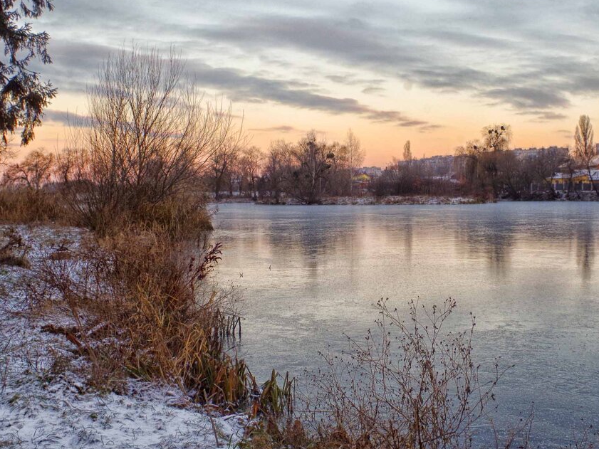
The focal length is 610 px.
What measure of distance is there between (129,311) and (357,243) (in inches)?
480

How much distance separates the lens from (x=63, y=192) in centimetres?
1564

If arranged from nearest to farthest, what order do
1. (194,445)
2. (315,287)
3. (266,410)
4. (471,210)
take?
(194,445)
(266,410)
(315,287)
(471,210)

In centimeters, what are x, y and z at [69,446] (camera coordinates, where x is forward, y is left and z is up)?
(387, 142, -137)

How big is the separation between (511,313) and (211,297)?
415cm

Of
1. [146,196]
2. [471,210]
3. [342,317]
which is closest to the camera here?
[342,317]

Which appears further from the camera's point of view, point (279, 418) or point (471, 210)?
point (471, 210)

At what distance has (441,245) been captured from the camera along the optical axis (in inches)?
689

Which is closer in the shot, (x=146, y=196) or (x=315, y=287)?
(x=315, y=287)

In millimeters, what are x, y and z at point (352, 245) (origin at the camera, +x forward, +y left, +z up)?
(17904, -1578, -606)

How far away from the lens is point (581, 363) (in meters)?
6.00

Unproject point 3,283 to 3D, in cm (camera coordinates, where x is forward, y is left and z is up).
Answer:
(805, 377, -75)

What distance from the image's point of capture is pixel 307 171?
6251 cm

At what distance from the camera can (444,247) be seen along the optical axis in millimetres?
16883

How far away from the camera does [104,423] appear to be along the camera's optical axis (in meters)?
4.25

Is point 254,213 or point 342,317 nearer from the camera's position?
point 342,317

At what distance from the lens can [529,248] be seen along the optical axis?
1607 cm

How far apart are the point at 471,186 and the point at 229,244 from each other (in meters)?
48.9

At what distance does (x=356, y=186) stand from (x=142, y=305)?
2455 inches

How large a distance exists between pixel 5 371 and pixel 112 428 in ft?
3.96

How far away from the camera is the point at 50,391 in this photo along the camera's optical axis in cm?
470

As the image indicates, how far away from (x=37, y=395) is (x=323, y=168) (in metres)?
58.8

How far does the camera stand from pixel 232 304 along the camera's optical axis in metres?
9.05
